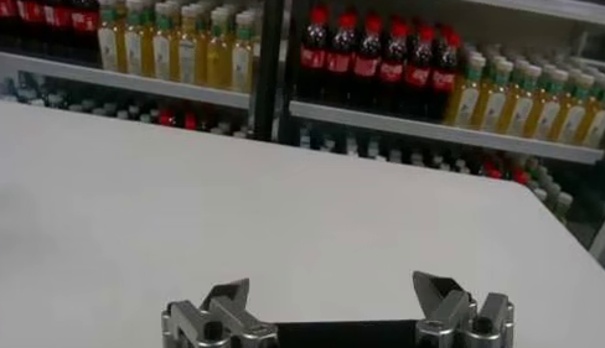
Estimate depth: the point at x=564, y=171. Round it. The depth is 128cm.
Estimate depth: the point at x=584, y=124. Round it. The depth is 109cm.
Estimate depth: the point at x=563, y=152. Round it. The depth is 110cm.
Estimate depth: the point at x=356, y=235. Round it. The depth is 46cm.
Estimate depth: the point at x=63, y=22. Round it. The depth is 115cm.
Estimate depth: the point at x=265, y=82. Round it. The depth is 104cm.
